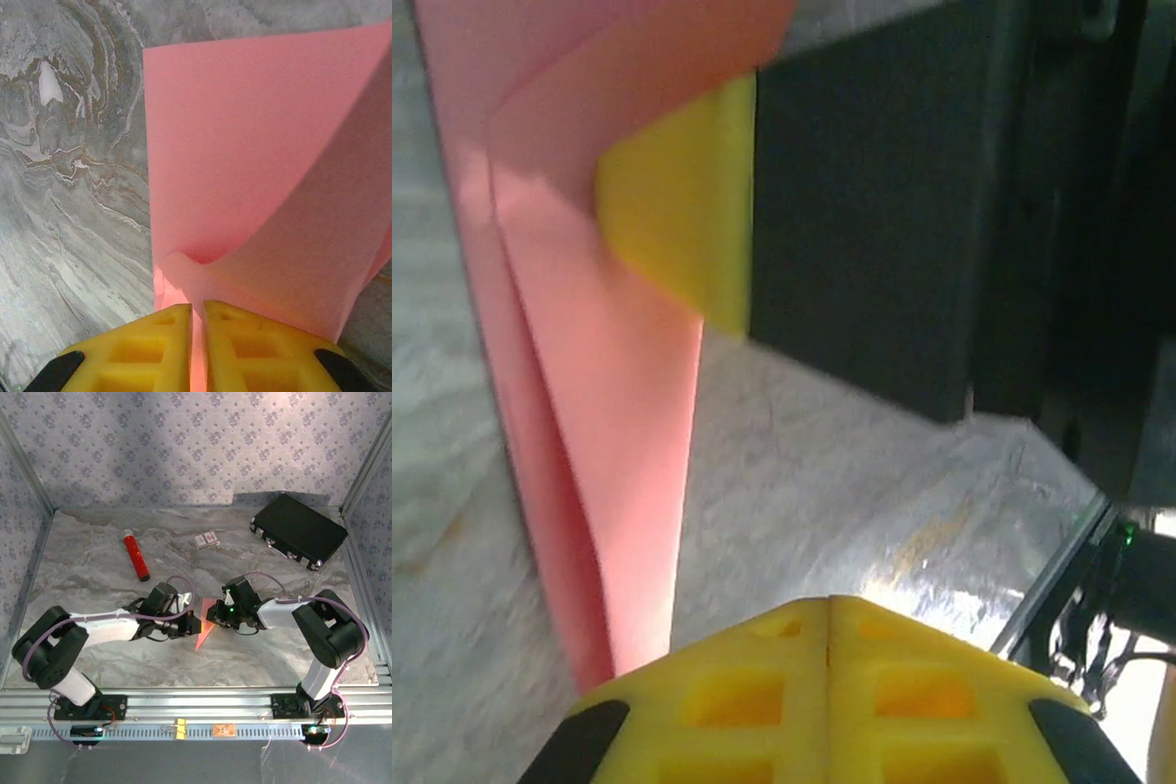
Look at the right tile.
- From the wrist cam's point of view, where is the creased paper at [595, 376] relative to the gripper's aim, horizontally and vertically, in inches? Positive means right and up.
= -1.7, 0.9
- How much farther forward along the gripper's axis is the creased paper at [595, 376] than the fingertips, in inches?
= 1.5
